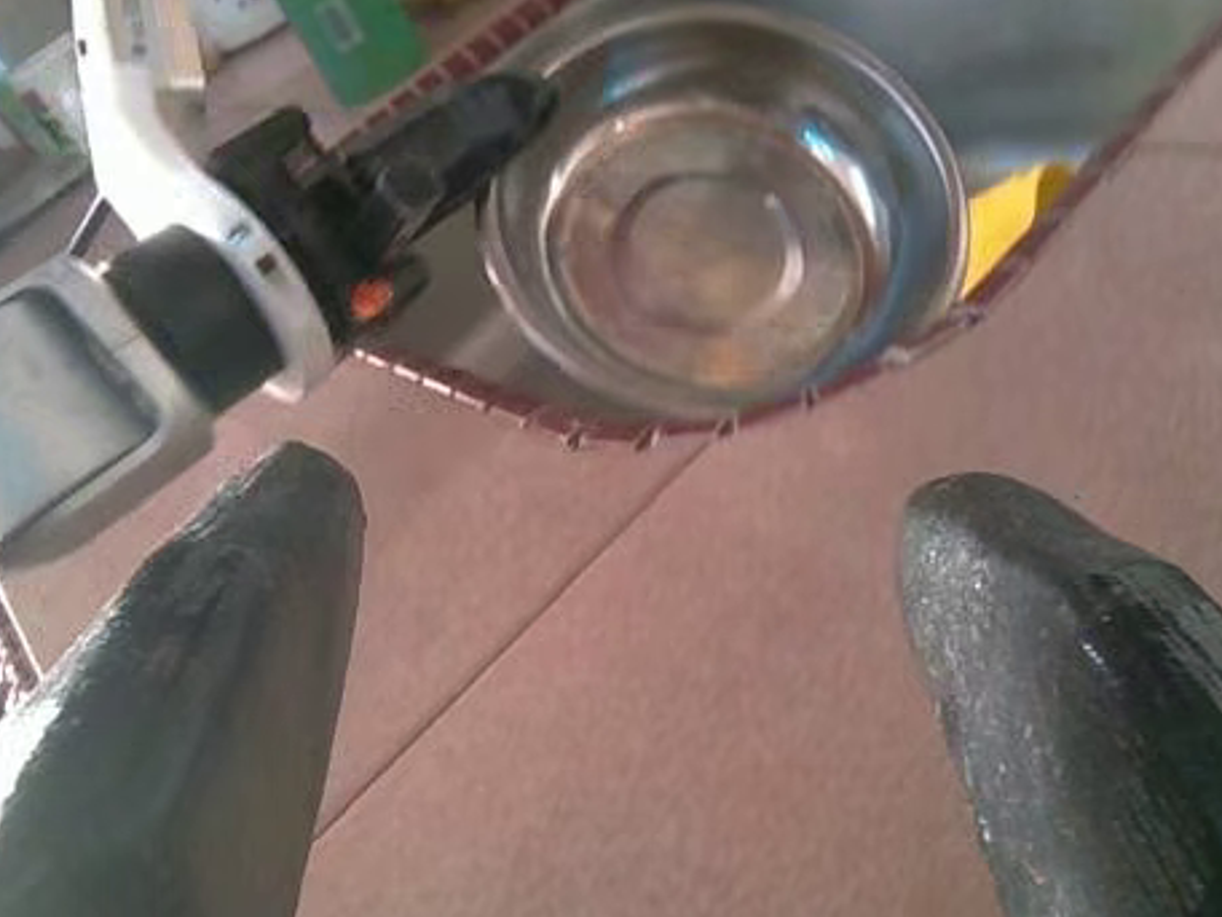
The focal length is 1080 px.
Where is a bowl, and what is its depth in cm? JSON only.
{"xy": [730, 221], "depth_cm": 31.3}
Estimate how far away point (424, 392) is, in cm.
33.4
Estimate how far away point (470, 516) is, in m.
0.276
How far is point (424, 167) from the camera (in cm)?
28.7
